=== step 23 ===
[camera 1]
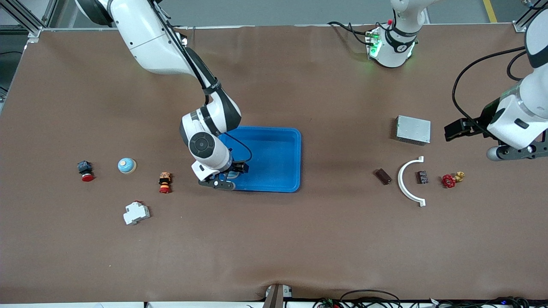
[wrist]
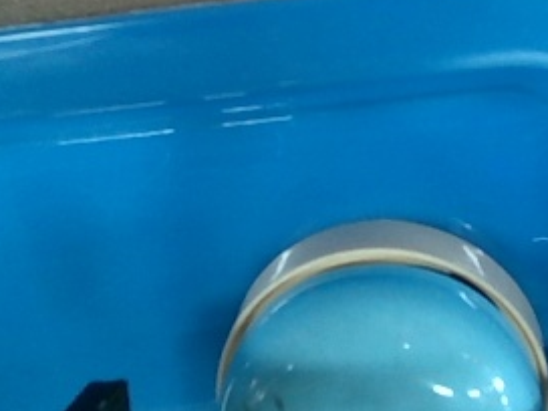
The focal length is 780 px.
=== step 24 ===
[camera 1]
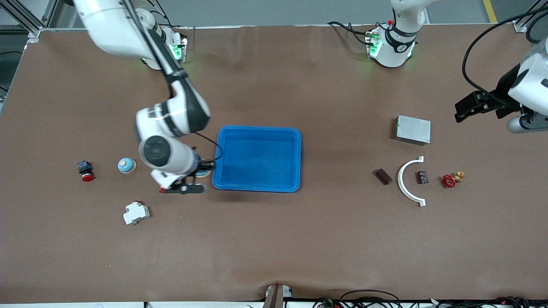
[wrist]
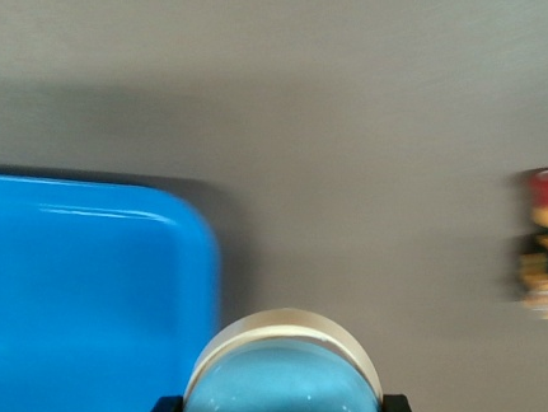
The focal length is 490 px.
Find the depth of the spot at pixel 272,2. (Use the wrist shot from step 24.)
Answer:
About 0.244 m.
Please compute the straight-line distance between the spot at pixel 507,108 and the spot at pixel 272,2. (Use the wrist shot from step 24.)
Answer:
About 0.130 m.
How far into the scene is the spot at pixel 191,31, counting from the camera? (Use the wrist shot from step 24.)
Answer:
About 0.251 m.
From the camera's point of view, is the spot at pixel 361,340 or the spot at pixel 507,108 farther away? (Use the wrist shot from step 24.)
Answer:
The spot at pixel 361,340.
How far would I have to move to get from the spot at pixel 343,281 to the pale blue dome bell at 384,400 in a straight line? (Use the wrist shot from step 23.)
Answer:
About 0.022 m.
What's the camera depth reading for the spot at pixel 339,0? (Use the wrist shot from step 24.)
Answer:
About 0.241 m.
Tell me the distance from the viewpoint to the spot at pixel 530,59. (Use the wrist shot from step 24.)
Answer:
About 0.239 m.
